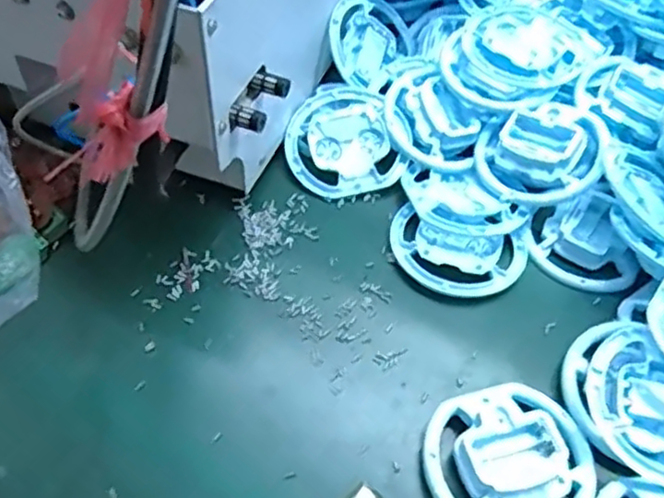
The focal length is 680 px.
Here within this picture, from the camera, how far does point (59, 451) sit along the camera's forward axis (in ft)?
1.42

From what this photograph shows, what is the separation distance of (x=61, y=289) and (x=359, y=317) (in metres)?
0.22

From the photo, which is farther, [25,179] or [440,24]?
[440,24]

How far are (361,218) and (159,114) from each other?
0.28 m

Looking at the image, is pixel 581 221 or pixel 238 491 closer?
pixel 238 491

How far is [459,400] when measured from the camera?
44.6 centimetres

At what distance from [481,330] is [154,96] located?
30.4 centimetres

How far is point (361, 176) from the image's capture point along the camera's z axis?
1.896 ft

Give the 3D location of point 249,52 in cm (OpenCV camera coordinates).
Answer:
(-5.6, -13.4, 46.6)

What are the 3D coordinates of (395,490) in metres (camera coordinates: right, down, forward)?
(0.039, 0.149, 0.423)

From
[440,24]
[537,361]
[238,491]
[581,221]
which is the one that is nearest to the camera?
[238,491]

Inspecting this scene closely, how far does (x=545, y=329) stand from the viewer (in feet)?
1.64

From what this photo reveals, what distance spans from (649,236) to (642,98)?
0.13 m

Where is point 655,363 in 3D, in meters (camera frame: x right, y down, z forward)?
(0.212, 0.075, 0.449)

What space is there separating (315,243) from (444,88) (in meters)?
0.18

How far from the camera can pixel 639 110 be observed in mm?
569

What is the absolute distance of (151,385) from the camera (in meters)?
0.46

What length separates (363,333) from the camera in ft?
1.62

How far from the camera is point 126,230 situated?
21.24 inches

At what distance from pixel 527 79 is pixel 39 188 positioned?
0.41 metres

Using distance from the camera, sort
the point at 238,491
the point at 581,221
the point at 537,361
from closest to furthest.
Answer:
the point at 238,491, the point at 537,361, the point at 581,221

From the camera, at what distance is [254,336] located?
48.7 cm
